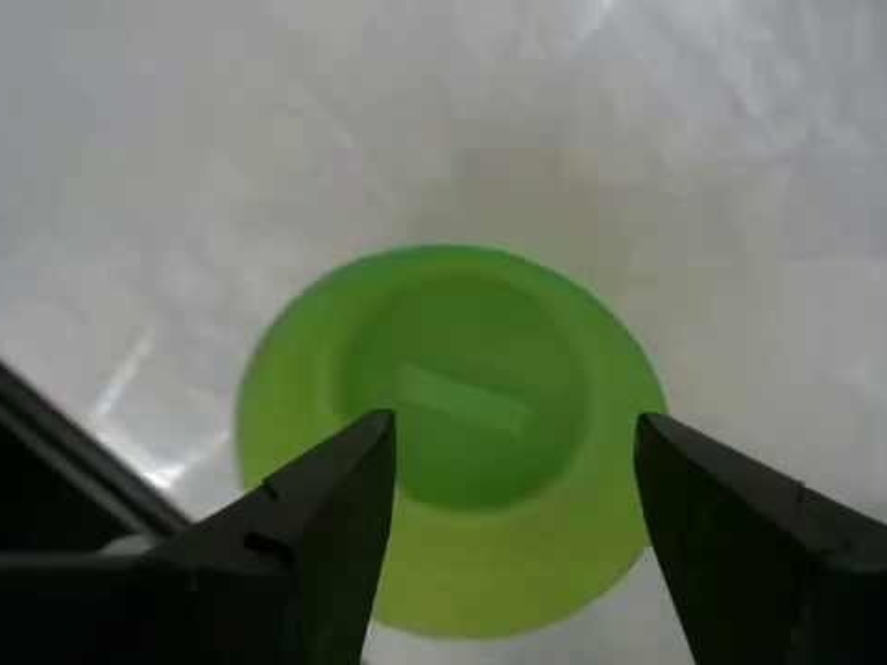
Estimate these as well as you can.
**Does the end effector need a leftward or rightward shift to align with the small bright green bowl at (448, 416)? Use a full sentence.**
To center on the small bright green bowl at (448, 416), the arm must translate left.

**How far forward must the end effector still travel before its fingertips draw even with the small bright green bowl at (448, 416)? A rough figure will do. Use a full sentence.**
The along-axis distance from the fingertips to the small bright green bowl at (448, 416) works out to 4 inches.

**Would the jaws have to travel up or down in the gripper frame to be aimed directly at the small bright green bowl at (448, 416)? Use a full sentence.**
For pointing at the small bright green bowl at (448, 416), the required vertical shift in the tool frame is down.

